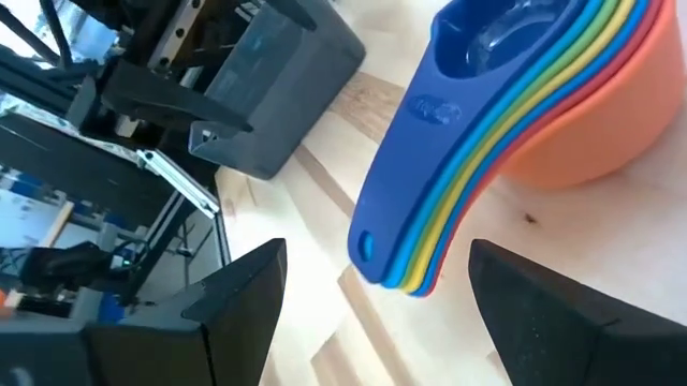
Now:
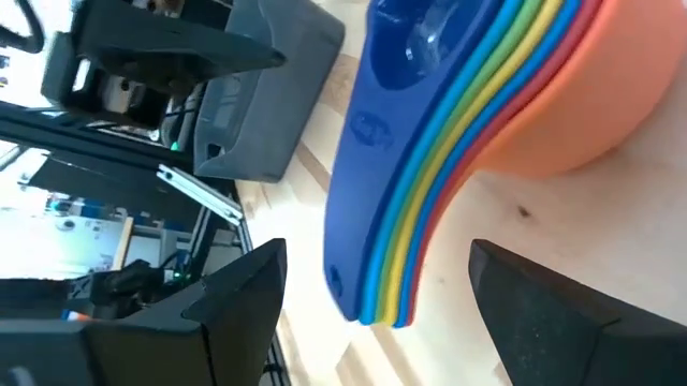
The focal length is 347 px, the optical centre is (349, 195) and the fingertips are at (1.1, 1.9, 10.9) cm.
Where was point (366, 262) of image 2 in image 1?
[406, 227]
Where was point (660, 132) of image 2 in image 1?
[658, 160]
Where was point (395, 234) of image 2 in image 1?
[437, 208]
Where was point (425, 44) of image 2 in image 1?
[484, 51]
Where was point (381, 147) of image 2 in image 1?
[442, 124]
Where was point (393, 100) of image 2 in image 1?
[458, 86]
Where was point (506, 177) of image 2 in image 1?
[515, 187]
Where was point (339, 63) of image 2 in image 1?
[355, 80]
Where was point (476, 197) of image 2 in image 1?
[483, 201]
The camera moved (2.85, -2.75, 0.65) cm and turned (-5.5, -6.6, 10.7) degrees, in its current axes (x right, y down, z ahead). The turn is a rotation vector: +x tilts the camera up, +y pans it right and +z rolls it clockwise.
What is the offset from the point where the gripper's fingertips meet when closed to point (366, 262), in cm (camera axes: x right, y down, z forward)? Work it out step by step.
In image 1: (406, 227)
Lens distortion: small
With the camera's turn undone = (406, 227) rotated by (5.5, 6.6, -10.7) degrees = (450, 179)
Disparity in x = 450 - 366 = 84 px
Pixels from centre = 450 - 349 = 101 px
Depth = (focal length · move right - pixels from centre · move ahead) / disparity = (347 · 2.85 - 101 · 0.65) / 84 = (988.95 - 65.65) / 84 = 923.3 / 84 = 11.0 cm
Right of the camera = (x - centre x) · depth / focal length = (366 - 349) · 11.0 / 347 = 0.5 cm
Down from the camera = (y - centre y) · depth / focal length = (262 - 195) · 11.0 / 347 = 2.1 cm
Offset = (right, down, depth) - fingertips = (0.5, 2.1, 11.0) - (1.1, 1.9, 10.9) = (-0.6, 0.2, 0.1) cm
Between the fingers? yes
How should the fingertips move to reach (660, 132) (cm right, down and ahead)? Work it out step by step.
In image 1: (658, 160)
Lens distortion: small
With the camera's turn undone = (658, 160) rotated by (5.5, 6.6, -10.7) degrees = (730, 50)
Disparity in y = 50 - 132 = -82 px
Pixels from centre = 50 - 195 = -145 px
Depth = (focal length · move down - pixels from centre · move ahead) / disparity = (347 · (-2.75) - (-145) · 0.65) / (-82) = (-954.25 - (-94.25)) / (-82) = -860 / (-82) = 10.5 cm
Right of the camera = (x - centre x) · depth / focal length = (660 - 349) · 10.5 / 347 = 9.4 cm
Down from the camera = (y - centre y) · depth / focal length = (132 - 195) · 10.5 / 347 = -1.9 cm
Offset = (right, down, depth) - fingertips = (9.4, -1.9, 10.5) - (1.1, 1.9, 10.9) = (8.3, -3.8, -0.4) cm
Between the fingers? no
